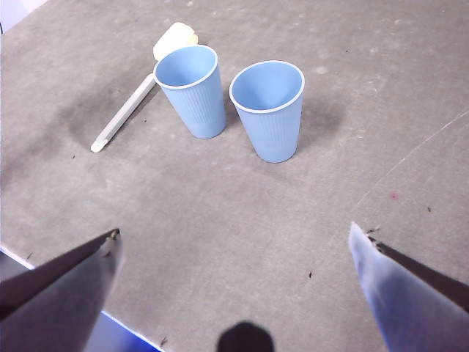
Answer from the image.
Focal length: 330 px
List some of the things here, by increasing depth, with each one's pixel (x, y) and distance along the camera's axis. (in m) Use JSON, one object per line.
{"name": "blue plastic cup", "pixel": [267, 96], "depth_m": 0.412}
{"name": "blue plastic cup", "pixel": [189, 76], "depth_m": 0.449}
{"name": "white brush", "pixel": [179, 35], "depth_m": 0.563}

